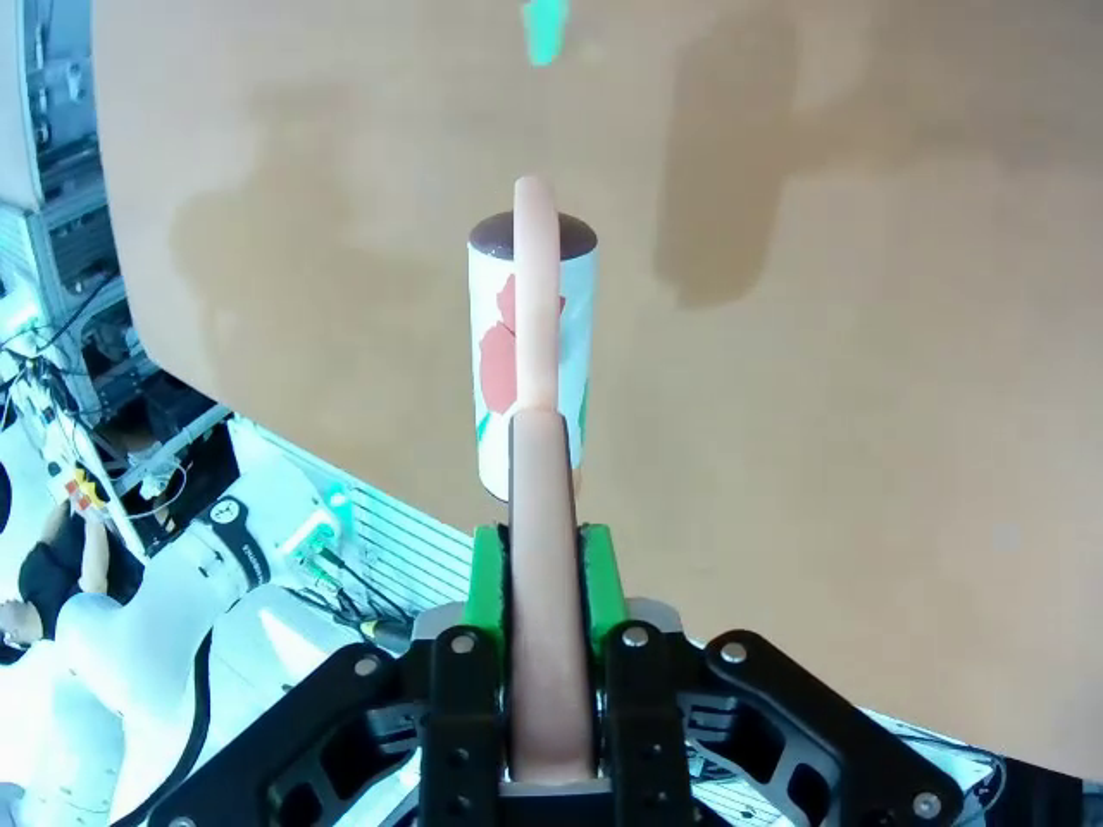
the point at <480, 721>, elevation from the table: 0.254 m.
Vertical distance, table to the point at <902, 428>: 0.000 m.
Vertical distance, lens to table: 0.291 m.
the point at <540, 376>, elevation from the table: 0.158 m.
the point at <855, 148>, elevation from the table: 0.000 m.
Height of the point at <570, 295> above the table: 0.139 m.
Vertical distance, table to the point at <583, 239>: 0.125 m.
